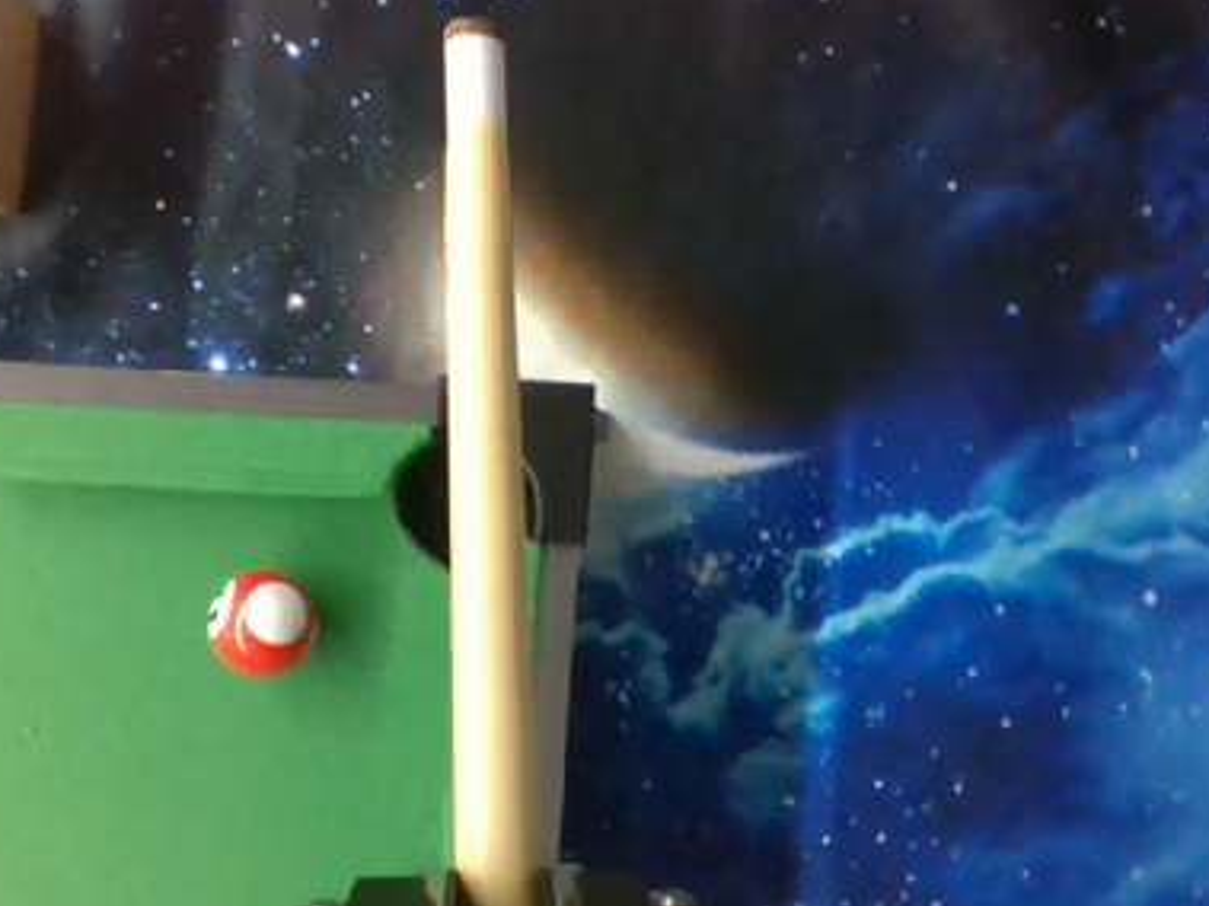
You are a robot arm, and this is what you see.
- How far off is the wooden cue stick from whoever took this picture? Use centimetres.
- roughly 18.3 cm
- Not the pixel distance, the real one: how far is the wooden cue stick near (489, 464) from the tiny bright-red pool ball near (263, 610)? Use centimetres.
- roughly 16.1 cm
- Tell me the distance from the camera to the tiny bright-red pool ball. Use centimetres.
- roughly 33.1 cm
